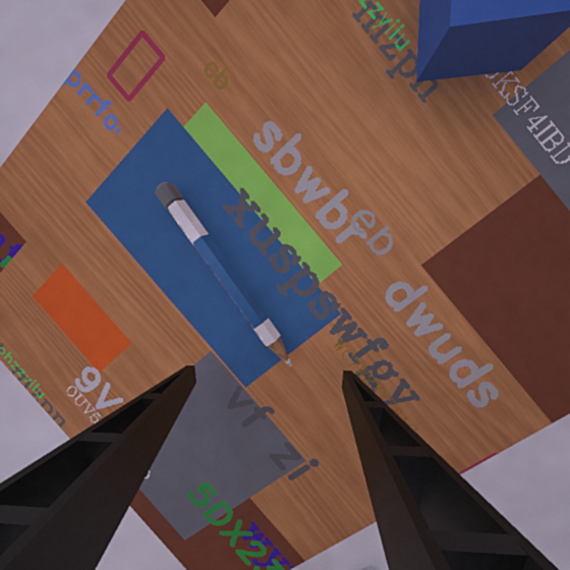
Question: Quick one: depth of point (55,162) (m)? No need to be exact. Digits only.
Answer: 0.10

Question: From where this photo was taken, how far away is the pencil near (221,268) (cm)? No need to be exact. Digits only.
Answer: 9

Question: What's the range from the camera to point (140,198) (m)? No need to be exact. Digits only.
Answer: 0.10

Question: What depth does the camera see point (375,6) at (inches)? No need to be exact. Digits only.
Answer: 3

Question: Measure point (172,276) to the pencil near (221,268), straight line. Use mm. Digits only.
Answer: 30

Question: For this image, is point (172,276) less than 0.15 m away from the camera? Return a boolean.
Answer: True

